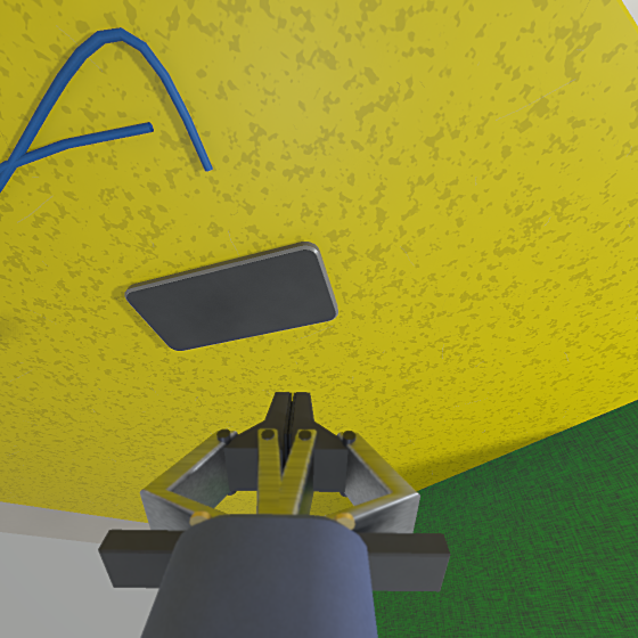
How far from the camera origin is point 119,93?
0.529ft

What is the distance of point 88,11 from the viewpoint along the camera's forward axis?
0.141 m

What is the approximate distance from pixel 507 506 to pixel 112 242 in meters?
0.614

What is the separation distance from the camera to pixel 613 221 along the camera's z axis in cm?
21.1

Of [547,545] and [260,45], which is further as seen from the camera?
[547,545]

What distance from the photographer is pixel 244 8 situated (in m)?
0.141

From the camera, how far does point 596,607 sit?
39.0 cm

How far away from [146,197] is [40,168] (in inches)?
2.15

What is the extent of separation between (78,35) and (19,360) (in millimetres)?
277

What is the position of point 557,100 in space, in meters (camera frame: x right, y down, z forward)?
(0.117, -0.107, 0.165)

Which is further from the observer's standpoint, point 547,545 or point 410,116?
point 547,545

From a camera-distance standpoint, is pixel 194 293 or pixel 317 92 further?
pixel 194 293

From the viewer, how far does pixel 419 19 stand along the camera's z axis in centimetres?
14.4

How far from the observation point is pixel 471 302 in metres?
0.258

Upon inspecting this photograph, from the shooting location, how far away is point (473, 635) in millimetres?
483

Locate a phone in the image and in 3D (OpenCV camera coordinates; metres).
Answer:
(237, 297), at (-0.058, -0.015, 0.241)

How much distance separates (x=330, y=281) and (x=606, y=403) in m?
0.346

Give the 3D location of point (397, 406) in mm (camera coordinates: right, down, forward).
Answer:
(84, 94, 362)
